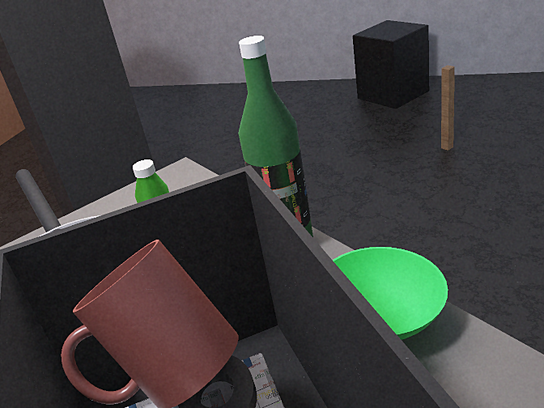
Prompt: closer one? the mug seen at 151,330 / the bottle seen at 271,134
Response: The mug

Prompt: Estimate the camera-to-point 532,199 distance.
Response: 229.1 cm

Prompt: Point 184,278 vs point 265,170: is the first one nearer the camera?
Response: Yes

